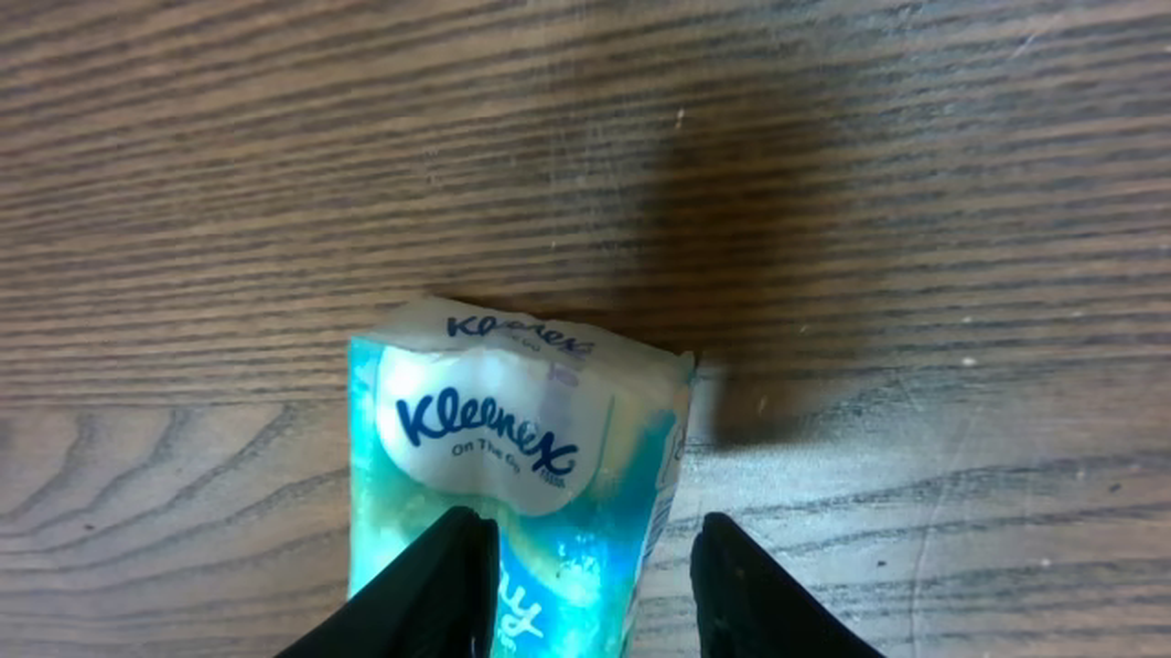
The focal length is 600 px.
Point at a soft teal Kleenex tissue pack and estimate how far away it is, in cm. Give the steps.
Pixel: (518, 410)
Edges: (353, 457), (666, 514)
Apparent size = √((666 - 353)² + (514 - 457)²) = 318 px
True size ≈ 5.1 cm
Depth = focal length · true size / apparent size = 600 · 5.1 / 318 = 9.6 cm
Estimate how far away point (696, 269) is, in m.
0.099
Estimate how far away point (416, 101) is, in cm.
10.0
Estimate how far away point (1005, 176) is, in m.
0.083
